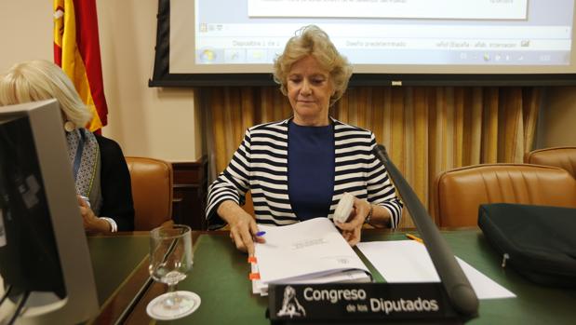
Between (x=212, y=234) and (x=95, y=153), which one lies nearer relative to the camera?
(x=212, y=234)

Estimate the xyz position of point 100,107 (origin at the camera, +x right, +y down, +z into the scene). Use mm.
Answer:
(-971, -285, 2002)

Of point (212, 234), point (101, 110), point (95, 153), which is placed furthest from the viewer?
point (101, 110)

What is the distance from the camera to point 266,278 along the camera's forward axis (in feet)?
2.39

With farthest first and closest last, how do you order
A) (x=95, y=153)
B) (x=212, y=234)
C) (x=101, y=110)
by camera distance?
(x=101, y=110) > (x=95, y=153) > (x=212, y=234)

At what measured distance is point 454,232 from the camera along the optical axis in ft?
3.47

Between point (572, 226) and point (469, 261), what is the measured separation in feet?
0.72

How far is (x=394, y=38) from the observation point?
2.16 m

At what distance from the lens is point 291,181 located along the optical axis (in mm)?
1305

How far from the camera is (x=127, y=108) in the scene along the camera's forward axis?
218 cm

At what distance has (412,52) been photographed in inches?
85.8

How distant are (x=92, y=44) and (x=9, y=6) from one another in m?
0.60

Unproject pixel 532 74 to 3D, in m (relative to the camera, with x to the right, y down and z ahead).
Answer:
(1.41, -0.51, 2.23)

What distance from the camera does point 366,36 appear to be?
7.08 ft

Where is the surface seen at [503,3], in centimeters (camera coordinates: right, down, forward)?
(121, -89, 216)

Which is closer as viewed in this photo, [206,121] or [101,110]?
[101,110]

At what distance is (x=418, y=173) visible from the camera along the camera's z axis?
239 cm

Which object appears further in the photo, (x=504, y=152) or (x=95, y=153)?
(x=504, y=152)

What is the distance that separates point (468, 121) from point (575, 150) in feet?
2.18

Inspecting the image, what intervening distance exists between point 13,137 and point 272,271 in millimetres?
482

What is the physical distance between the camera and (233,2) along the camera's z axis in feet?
6.87

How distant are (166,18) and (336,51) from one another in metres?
1.16

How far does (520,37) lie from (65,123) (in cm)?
233
